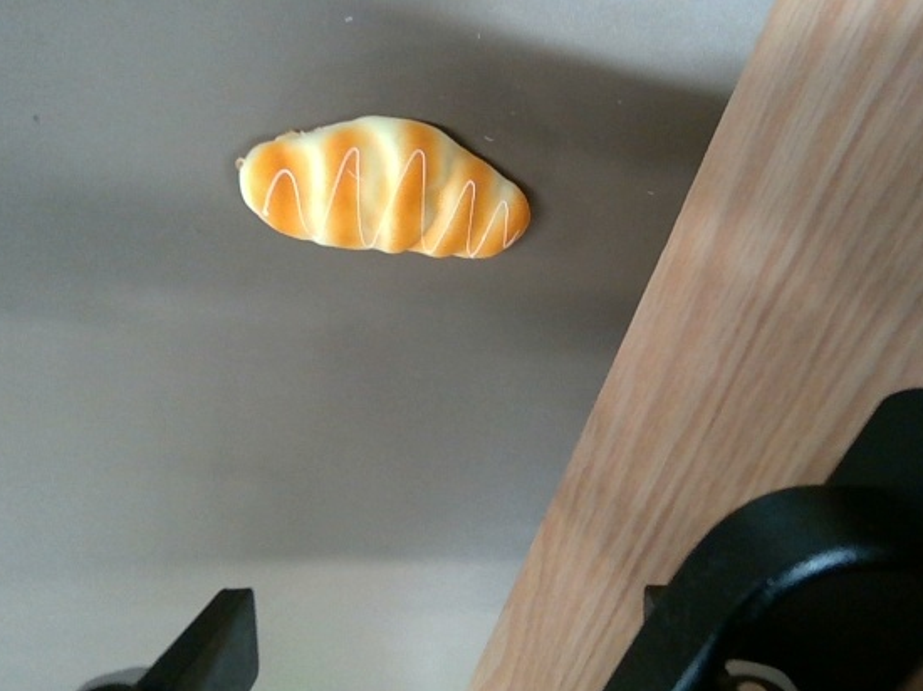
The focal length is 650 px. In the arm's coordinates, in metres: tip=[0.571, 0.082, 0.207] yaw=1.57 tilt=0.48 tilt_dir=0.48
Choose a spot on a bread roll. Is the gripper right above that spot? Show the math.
Bread roll: at (388, 212)
Going straight down, the gripper lands at: (366, 239)
Error right in the image ≈ 0.009 m
Error up in the image ≈ 0.027 m
Image right, in the arm's axes = (cos(yaw), sin(yaw)) = (cos(1.57), sin(1.57)) = (0.001, 1.000)
Image up, in the arm's axes = (-sin(yaw), cos(yaw)) = (-1.000, 0.001)
Move = error right × image right + error up × image up = 0.009 × (0.001, 1.000) + 0.027 × (-1.000, 0.001) = (-0.027, 0.009) m
New position = tip + move = (0.571, 0.082) + (-0.027, 0.009) = (0.544, 0.091) m
Length of the move = √((-0.027)² + 0.009²) = 0.028 m
Lined up (within 0.02 m)? 0.028 ≥ 0.02, so no
